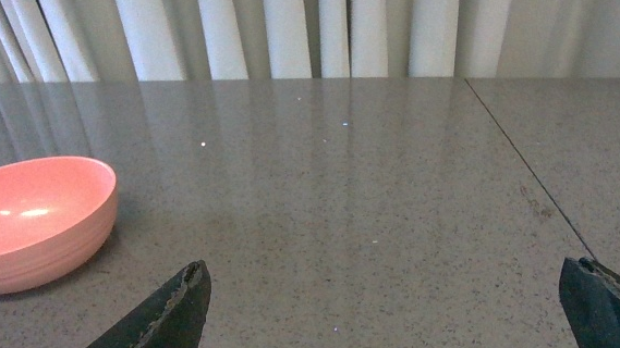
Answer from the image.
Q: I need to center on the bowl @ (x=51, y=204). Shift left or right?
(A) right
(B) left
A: (B)
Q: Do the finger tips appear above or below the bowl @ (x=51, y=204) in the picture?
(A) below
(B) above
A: (A)
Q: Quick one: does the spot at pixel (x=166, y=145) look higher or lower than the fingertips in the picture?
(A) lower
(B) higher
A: (B)
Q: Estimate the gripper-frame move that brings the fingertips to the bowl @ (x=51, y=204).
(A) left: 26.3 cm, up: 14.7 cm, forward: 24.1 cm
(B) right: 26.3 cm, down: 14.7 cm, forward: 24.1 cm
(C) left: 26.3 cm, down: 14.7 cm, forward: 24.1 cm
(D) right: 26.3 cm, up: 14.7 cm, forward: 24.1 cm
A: (C)
